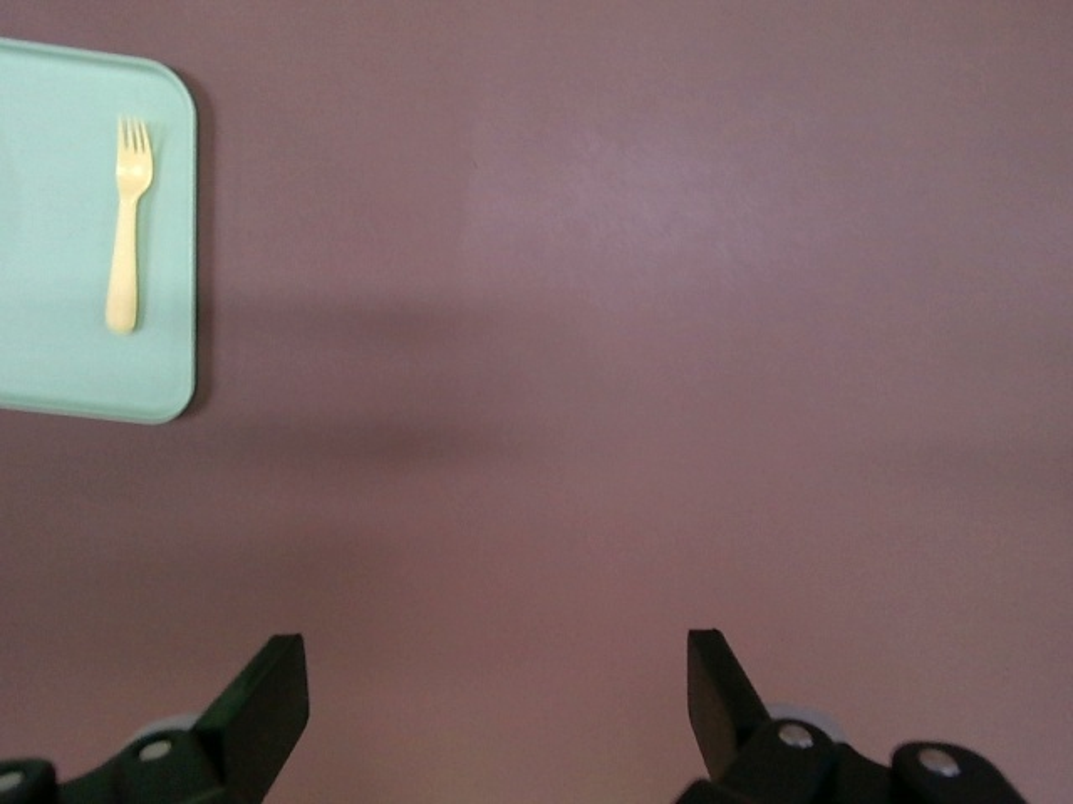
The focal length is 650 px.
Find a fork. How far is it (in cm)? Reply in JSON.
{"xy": [126, 220], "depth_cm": 48.2}
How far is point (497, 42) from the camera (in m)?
0.462
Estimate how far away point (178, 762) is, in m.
0.100
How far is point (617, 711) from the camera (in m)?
0.597
